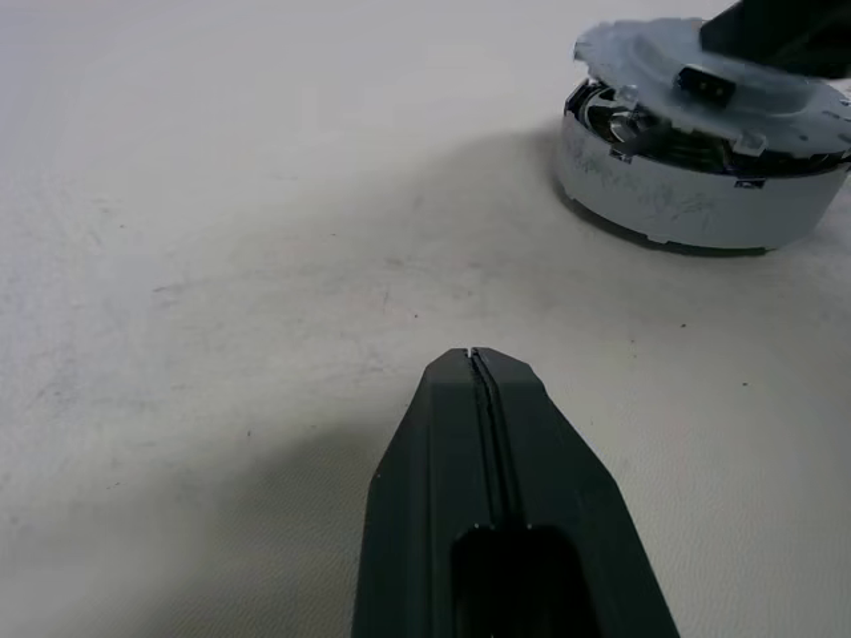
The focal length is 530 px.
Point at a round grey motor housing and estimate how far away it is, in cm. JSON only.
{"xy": [746, 172], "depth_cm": 14.8}
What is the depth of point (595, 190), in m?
0.169
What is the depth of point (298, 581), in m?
0.094
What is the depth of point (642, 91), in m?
0.153
